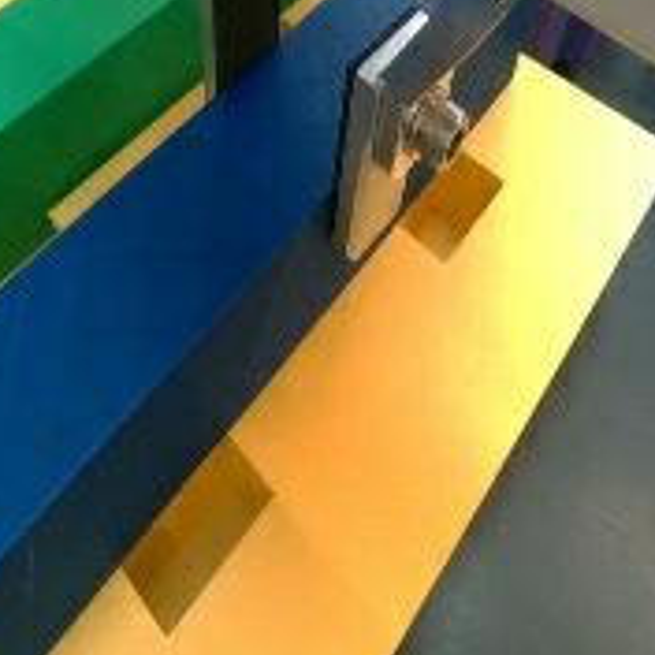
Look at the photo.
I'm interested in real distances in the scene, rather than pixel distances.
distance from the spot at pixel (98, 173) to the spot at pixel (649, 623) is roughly 19.2cm
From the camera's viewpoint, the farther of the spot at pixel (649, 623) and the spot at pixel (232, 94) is the spot at pixel (649, 623).
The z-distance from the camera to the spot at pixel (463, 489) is 14.0cm.
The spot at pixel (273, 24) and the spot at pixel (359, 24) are 2.5cm apart.
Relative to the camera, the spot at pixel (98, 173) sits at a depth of 17.4cm.
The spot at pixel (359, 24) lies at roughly 15.3cm from the camera.
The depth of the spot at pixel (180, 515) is 15.8cm.
